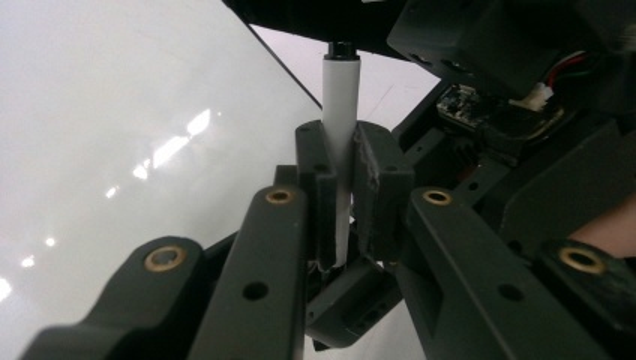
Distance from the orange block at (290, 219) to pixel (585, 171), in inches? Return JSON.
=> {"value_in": null}
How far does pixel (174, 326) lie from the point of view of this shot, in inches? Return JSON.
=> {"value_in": 2.1}
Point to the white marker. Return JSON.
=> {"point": [341, 90]}
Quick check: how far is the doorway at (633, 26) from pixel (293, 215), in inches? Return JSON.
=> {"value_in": null}
